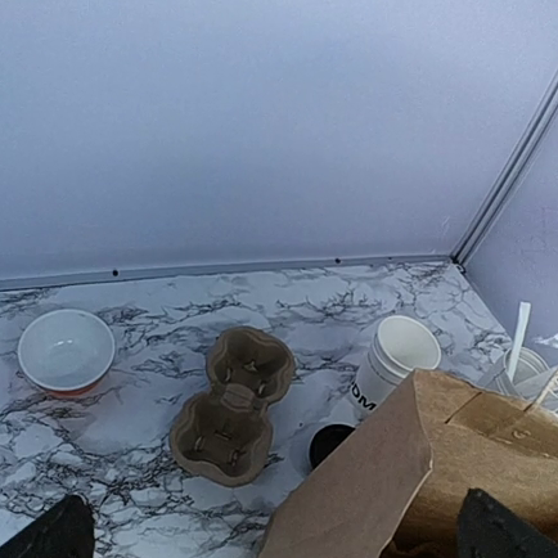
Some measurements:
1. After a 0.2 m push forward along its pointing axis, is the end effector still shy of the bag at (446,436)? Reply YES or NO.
NO
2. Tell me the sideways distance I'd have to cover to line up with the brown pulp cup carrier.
Left: 0.056 m
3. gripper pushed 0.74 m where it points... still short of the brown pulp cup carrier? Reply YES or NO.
NO
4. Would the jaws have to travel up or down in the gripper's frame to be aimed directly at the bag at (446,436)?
Down
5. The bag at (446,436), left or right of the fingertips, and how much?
Right: 0.119 m
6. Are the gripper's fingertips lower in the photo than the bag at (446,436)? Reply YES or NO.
YES
